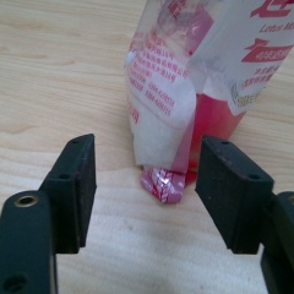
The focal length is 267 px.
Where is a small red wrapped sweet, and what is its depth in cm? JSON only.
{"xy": [163, 184], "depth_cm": 15.8}
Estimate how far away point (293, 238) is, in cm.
5.8
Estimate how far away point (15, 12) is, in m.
0.35
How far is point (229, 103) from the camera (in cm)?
12.9
